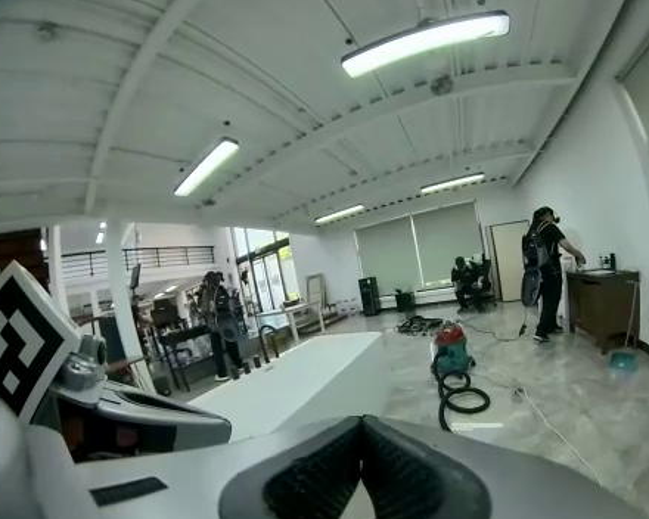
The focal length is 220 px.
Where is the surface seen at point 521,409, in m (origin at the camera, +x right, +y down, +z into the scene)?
(1.346, 0.983, 0.943)

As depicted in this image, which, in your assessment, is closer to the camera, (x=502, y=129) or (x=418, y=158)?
(x=502, y=129)

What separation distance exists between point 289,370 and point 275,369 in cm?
16.1

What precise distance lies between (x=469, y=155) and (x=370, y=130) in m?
2.131

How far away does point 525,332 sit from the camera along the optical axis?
214.9 centimetres

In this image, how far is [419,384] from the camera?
176.2 centimetres

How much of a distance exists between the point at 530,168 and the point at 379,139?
335.0 centimetres

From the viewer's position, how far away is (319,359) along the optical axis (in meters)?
1.528

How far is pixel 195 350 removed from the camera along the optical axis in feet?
11.744

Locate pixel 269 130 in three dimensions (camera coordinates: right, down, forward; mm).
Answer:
(-698, -1588, 2675)

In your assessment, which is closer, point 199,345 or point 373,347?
point 373,347

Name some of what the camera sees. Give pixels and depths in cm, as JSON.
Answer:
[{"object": "vacuum cleaner", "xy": [452, 351], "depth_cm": 176.7}]

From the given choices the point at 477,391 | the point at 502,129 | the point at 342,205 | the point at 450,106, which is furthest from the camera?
the point at 342,205

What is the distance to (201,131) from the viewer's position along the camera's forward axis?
2384mm

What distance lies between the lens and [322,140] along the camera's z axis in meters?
2.770

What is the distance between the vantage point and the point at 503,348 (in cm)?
191.7

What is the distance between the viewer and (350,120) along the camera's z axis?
8.423 ft

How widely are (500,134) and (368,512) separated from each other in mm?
4959
